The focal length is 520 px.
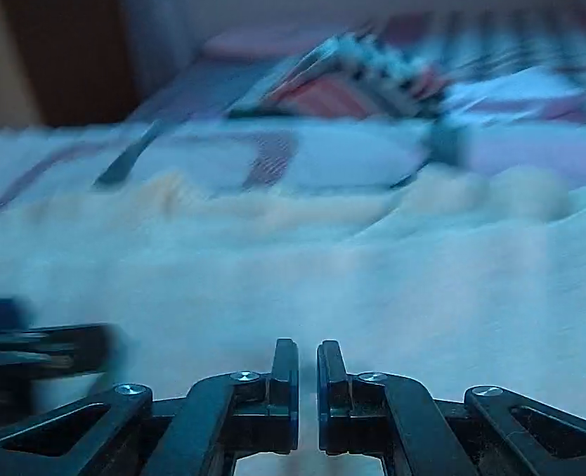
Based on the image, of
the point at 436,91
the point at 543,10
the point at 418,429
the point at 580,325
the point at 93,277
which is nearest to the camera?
the point at 418,429

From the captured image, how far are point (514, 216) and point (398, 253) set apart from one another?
2.14 inches

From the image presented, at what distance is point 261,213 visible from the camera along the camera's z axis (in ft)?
0.862

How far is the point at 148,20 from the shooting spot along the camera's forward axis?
179.4 cm

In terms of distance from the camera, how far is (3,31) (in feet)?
7.304

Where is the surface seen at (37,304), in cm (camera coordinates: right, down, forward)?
(-12.8, 3.3, 23.9)

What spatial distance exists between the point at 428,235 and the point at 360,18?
1.640 metres

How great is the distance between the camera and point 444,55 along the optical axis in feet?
3.957

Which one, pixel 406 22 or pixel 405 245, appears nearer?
pixel 405 245

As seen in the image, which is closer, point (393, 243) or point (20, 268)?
point (393, 243)

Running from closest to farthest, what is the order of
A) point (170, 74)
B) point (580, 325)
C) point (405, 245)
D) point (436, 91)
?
point (580, 325) → point (405, 245) → point (436, 91) → point (170, 74)

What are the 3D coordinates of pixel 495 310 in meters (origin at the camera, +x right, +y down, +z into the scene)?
(0.071, 0.026, 0.173)

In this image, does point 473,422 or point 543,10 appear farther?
point 543,10

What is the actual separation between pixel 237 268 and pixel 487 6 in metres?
1.614

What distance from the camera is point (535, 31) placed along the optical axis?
123.0 centimetres

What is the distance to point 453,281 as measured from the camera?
0.624 feet

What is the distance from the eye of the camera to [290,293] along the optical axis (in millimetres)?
207

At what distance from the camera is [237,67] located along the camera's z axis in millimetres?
1480

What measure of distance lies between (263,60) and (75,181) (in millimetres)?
1211

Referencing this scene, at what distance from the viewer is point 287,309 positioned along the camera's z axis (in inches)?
7.89

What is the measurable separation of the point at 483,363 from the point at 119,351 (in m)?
0.138

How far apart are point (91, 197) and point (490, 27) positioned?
1.334 metres

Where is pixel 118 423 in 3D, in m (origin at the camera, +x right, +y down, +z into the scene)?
(-0.027, 0.029, 0.075)
